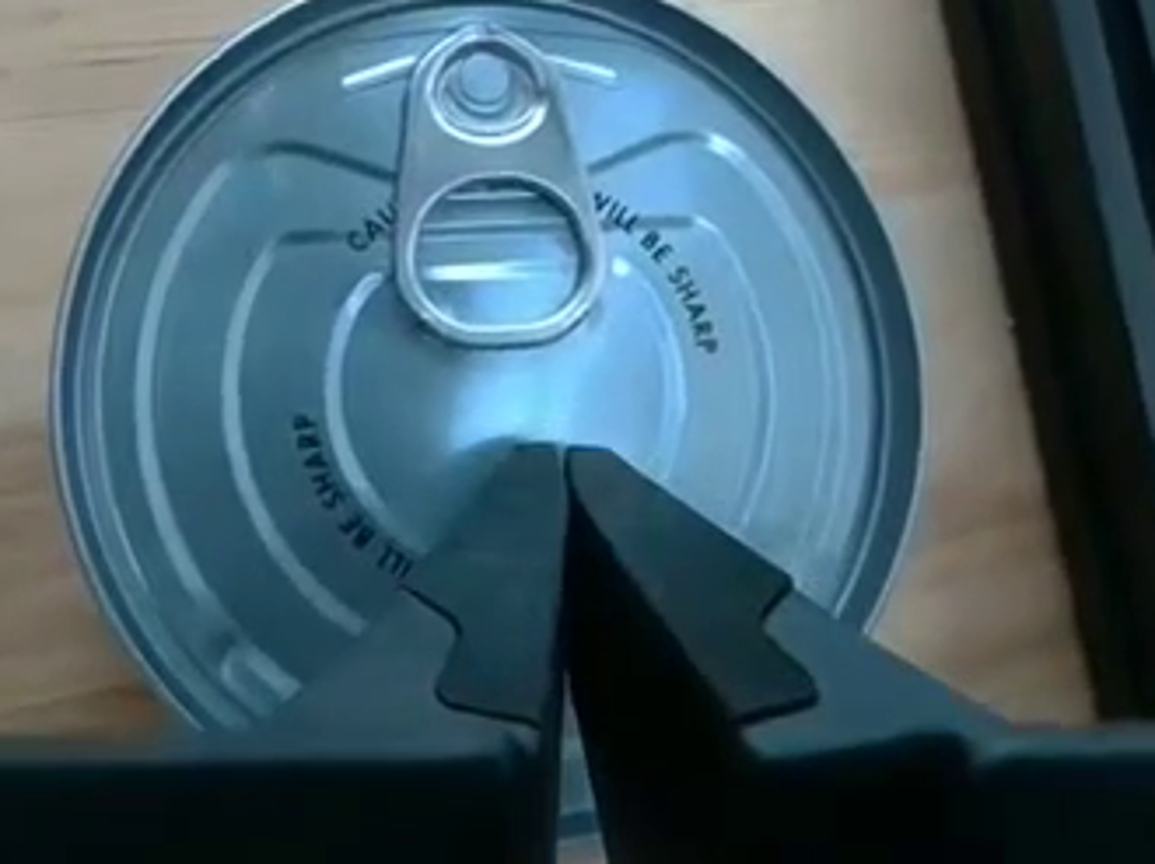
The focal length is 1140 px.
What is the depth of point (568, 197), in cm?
11.8
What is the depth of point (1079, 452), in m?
0.15
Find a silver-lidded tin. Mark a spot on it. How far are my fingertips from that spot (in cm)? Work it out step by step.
Where the fingertips would meet: at (577, 494), depth ≈ 10.9 cm
Silver-lidded tin: at (488, 222), depth ≈ 11.8 cm
Forward = object depth - fingertip depth = 11.8 - 10.9 = 0.9 cm
Right of the fingertips ≈ -0.8 cm
Down from the fingertips ≈ -2.7 cm
Straight-line distance = √(forward² + right² + down²) = √(0.9² + (-0.8)² + (-2.7)²) = 3.0 cm
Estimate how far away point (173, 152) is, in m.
0.12
